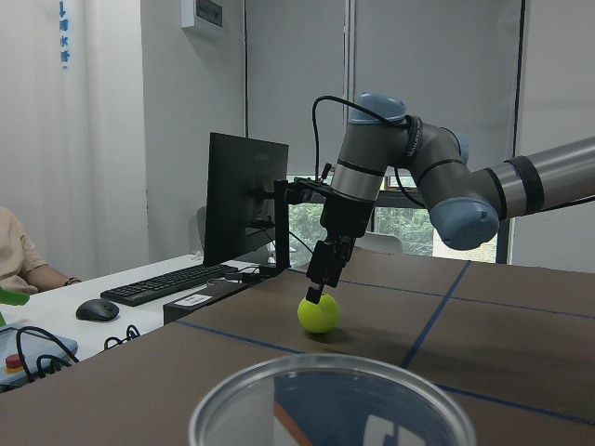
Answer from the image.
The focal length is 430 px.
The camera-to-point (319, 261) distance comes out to 0.635 metres.
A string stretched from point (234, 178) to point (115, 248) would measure 1.612 metres.
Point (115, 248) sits 2.430 metres from the camera.
